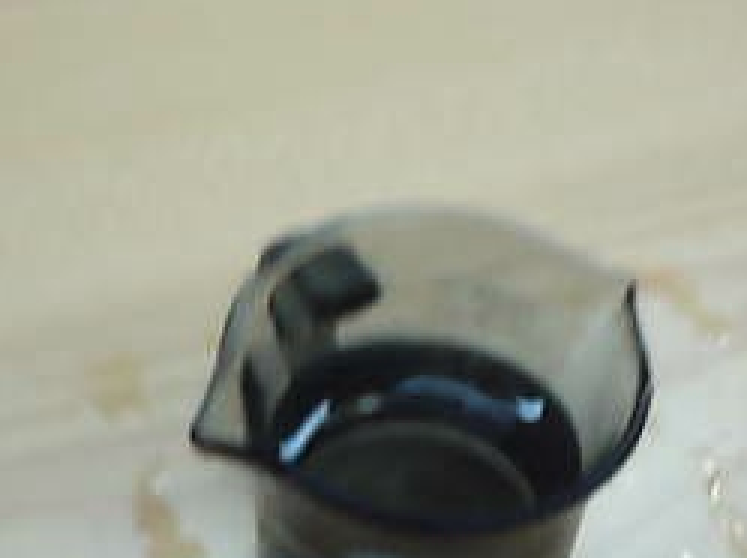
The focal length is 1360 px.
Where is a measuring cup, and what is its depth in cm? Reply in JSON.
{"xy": [427, 388], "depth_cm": 21.9}
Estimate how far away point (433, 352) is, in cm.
21.7
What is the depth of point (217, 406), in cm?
19.3
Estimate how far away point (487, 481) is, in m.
0.218
